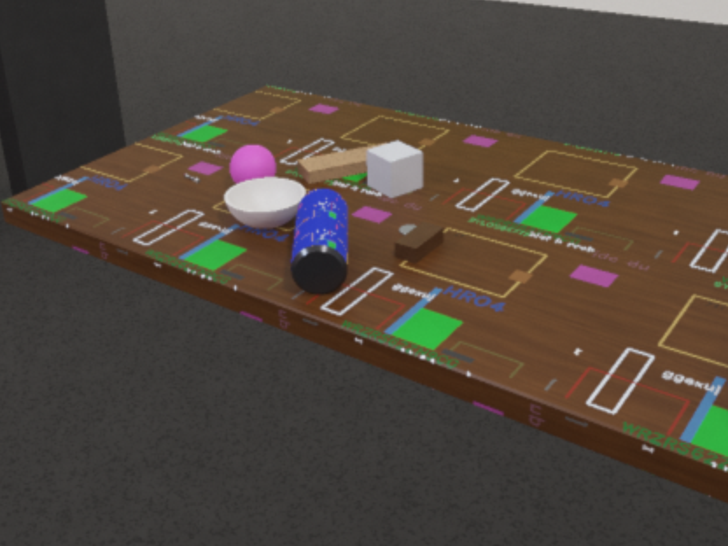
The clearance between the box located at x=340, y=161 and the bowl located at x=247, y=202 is 0.062 m.
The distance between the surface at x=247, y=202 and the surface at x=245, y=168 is 0.046 m.
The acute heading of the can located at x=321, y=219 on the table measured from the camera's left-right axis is 89°.
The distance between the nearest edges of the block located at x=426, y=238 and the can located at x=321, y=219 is 0.047 m.
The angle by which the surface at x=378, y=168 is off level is 89°.
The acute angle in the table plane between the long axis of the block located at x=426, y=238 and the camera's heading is 35°.
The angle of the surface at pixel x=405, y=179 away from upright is 0°.
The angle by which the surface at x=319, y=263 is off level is 90°.
